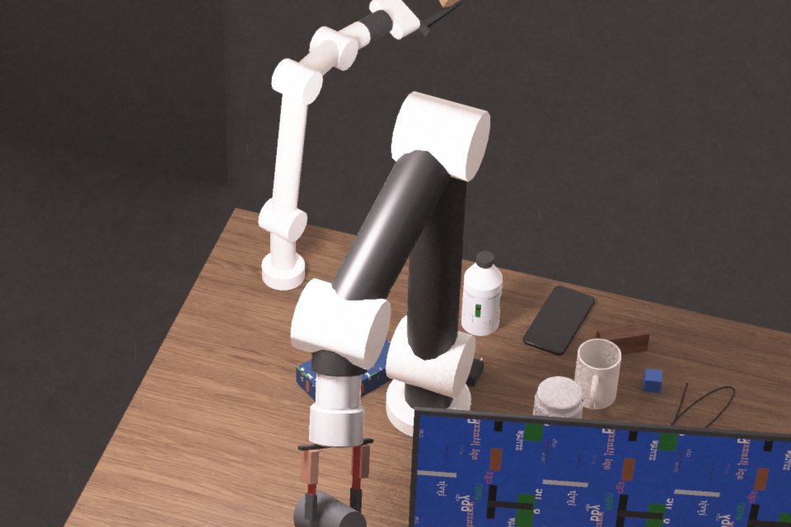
The distance between the camera and the phone seen at [559, 320] comes out to 3.91 m.
The distance between the camera and the block seen at [627, 337] comes out to 3.84 m.
The distance between the camera and the mug seen at [598, 372] comes out to 3.71 m.
The distance between the camera and the surface at [189, 275] comes out to 5.03 m.
The distance between the camera and the cube seen at [652, 380] comes out to 3.79 m.
The distance between the camera and the surface at [327, 422] comes out to 3.30 m.
